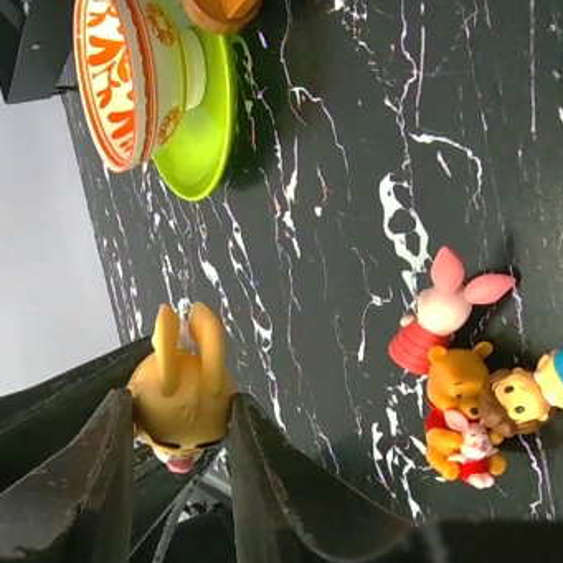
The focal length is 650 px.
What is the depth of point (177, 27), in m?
0.377
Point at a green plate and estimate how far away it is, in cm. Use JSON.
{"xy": [190, 162], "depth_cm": 43.6}
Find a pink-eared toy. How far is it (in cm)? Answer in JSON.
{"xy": [446, 302], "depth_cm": 23.9}
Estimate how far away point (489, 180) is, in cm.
22.7
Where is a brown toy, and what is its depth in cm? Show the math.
Location: (182, 388)
Edges: (166, 305), (194, 463)
Size in pixels = sqrt((194 - 166)**2 + (463 - 305)**2) = 160 px
Actual size ~ 3.7 cm
Depth = focal length * actual size / size in pixels = 650 * 3.7 / 160 = 15.0 cm
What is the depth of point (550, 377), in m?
0.202
